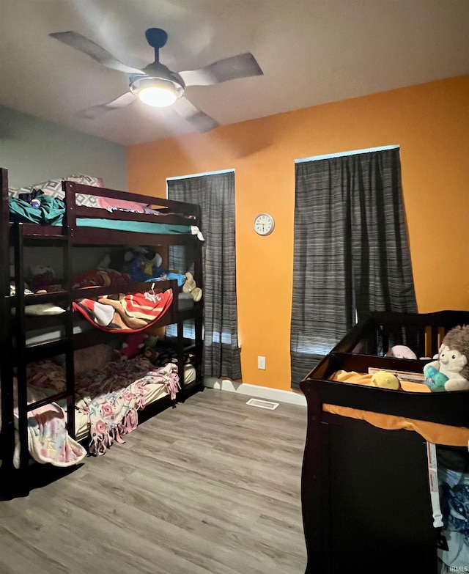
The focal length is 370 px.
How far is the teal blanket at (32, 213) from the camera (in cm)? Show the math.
Edges: (9, 208), (65, 211)
Actual size ≈ 33.8 cm
Size in pixels = √((65 - 9)² + (211 - 208)²) = 56 px
Distance from the camera = focal length · actual size / size in pixels = 370 · 33.8 / 56 = 223.3 cm
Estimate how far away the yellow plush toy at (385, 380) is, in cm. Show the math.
Edges: (371, 379), (400, 382)
Actual size ≈ 11.5 cm
Size in pixels = √((400 - 371)² + (382 - 379)²) = 29 px
Distance from the camera = focal length · actual size / size in pixels = 370 · 11.5 / 29 = 146.7 cm
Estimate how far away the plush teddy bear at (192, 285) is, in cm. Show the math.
Edges: (184, 274), (200, 299)
Actual size ≈ 28.7 cm
Size in pixels = √((200 - 184)² + (299 - 274)²) = 30 px
Distance from the camera = focal length · actual size / size in pixels = 370 · 28.7 / 30 = 354.0 cm
